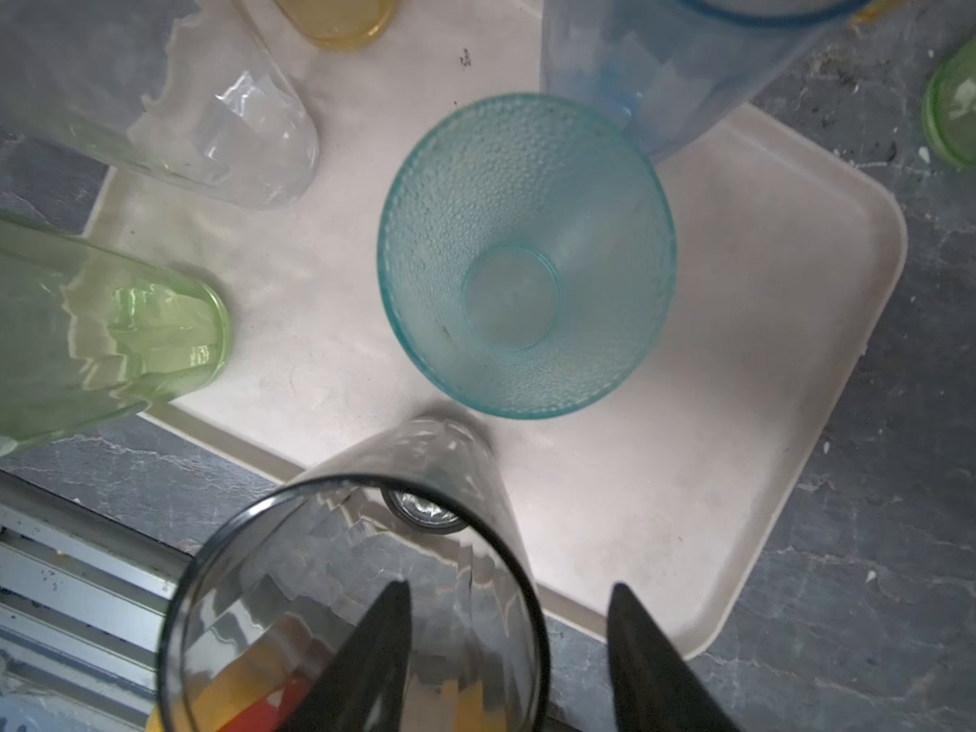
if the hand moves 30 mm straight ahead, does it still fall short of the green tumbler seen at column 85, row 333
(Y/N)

Y.

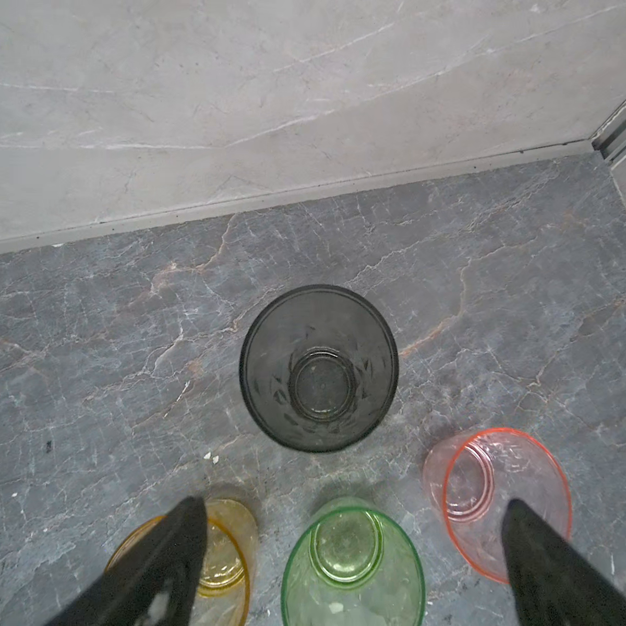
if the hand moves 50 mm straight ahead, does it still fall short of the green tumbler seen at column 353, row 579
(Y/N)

Y.

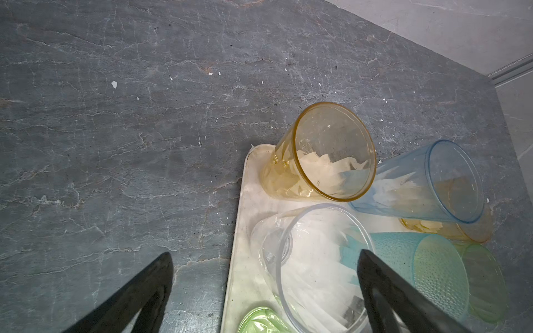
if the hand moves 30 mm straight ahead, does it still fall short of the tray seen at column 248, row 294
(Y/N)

Y.

